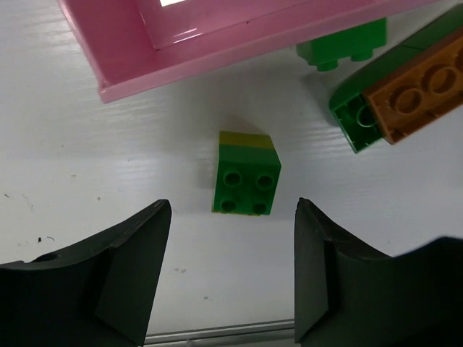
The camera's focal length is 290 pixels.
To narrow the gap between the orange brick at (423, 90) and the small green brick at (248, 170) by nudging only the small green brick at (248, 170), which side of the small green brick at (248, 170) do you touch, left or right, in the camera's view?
Left.

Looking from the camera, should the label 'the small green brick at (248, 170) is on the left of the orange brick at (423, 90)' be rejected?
No.

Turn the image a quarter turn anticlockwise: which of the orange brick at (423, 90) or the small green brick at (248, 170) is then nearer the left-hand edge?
The orange brick.

